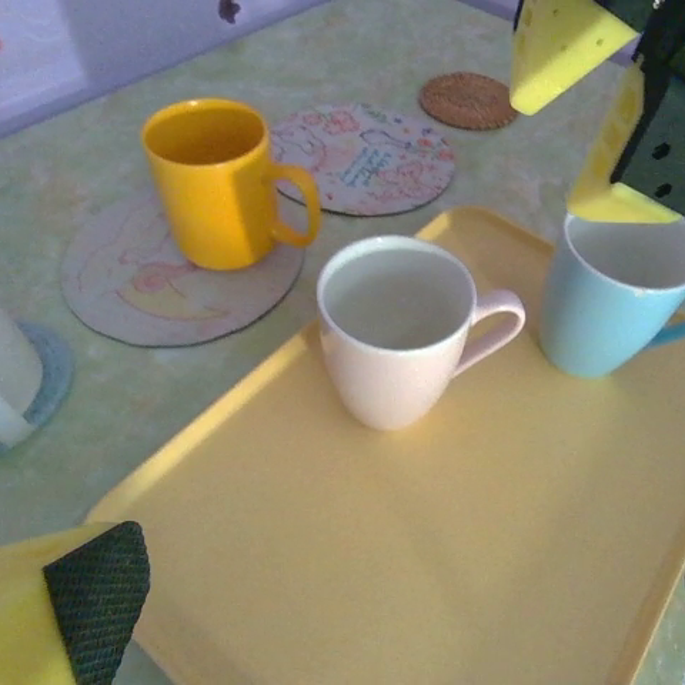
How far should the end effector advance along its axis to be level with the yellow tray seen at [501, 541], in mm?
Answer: 152 millimeters
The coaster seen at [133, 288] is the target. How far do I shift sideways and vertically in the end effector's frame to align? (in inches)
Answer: Left 8.2 inches / down 3.7 inches
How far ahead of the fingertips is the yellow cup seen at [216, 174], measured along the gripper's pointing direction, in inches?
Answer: 11.2 inches
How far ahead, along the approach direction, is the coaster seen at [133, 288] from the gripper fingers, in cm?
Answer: 30.3 centimeters
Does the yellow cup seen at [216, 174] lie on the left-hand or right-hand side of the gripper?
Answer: Left
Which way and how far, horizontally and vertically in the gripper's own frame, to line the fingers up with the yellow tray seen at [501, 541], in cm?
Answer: Right 4.8 centimeters / down 17.9 centimeters
